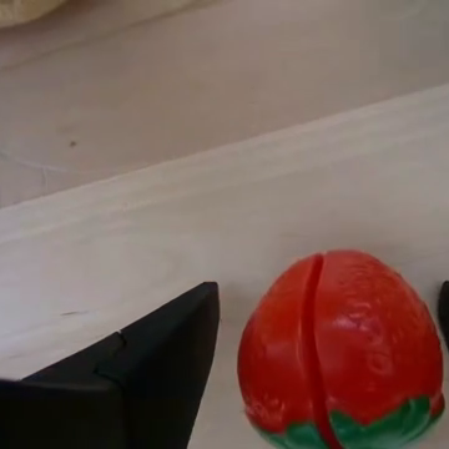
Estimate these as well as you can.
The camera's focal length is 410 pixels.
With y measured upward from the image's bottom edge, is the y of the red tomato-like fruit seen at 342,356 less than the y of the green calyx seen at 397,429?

no

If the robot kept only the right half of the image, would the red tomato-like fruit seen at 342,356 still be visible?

yes

